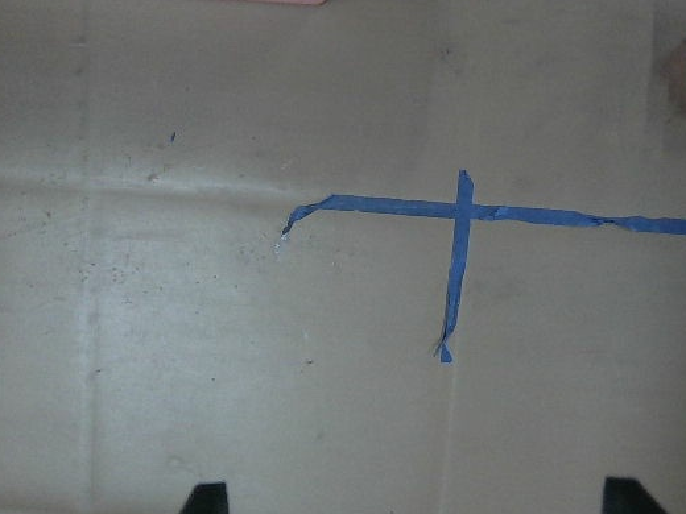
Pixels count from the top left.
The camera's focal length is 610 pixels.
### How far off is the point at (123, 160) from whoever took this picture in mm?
416

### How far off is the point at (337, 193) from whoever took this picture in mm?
406

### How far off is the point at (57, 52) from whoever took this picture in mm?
412

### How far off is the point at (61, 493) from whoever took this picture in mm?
445

